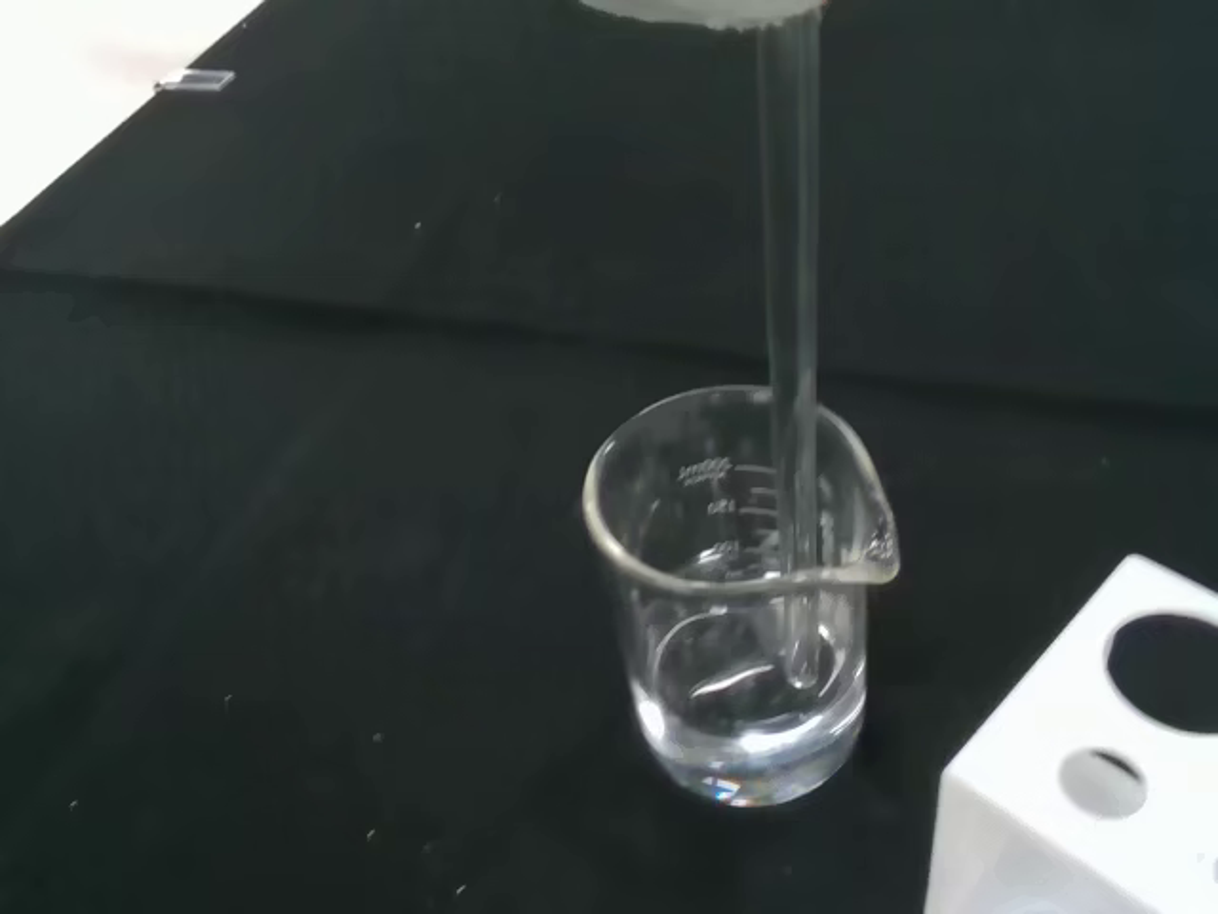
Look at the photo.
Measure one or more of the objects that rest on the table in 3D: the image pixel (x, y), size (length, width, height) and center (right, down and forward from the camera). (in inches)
clear glass beaker: [680, 509]; [2.6, 2.6, 4.0]; [1.3, 1.6, 11.9] in

